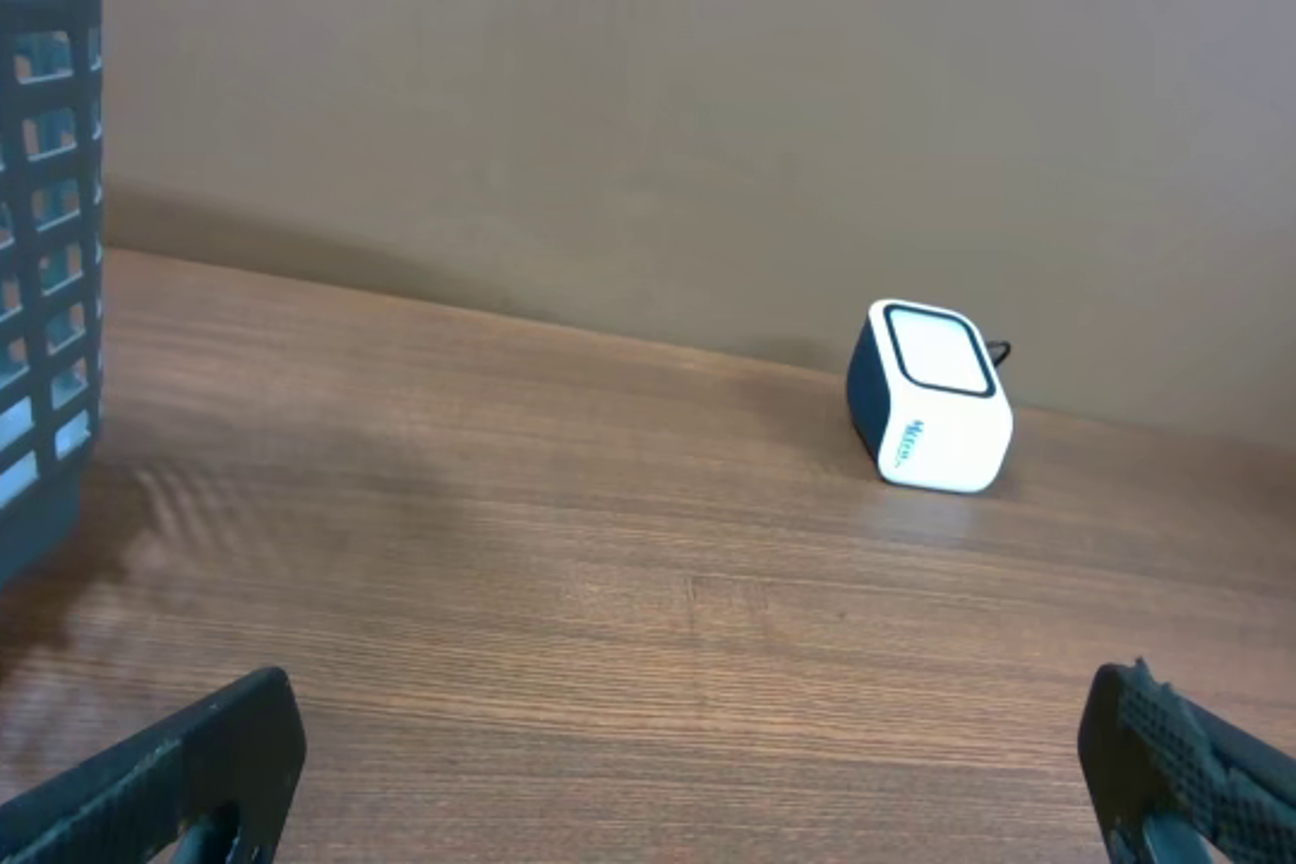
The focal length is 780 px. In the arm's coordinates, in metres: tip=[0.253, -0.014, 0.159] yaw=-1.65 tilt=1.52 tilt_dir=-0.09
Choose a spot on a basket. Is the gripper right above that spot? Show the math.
Basket: pixel (13, 49)
Where the gripper would land: below the picture
Gap right in the picture ≈ -0.202 m
Gap up in the picture ≈ 0.177 m
Picture right, in the arm's axes = (cos(yaw), sin(yaw)) = (cos(-1.65), sin(-1.65)) = (-0.079, -0.997)
Picture up, in the arm's axes = (-sin(yaw), cos(yaw)) = (0.997, -0.079)
Move = gap right × picture right + gap up × picture up = -0.202 × (-0.079, -0.997) + 0.177 × (0.997, -0.079) = (0.192, 0.187) m
Goal = tip + move = (0.253, -0.014) + (0.192, 0.187) = (0.445, 0.173) m
Distance to move = √(0.192² + 0.187²) = 0.268 m
Lined up (within 0.02 m)? 0.268 ≥ 0.02, so no
